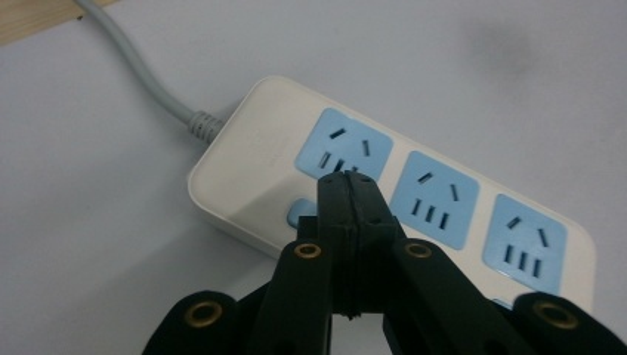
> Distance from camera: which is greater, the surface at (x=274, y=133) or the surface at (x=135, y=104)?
the surface at (x=135, y=104)
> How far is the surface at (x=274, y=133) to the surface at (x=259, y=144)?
0.8 centimetres
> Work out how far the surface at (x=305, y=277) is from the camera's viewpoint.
6.3 centimetres
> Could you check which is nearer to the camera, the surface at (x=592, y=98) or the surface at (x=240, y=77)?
the surface at (x=240, y=77)
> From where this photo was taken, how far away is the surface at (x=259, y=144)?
13.1 centimetres
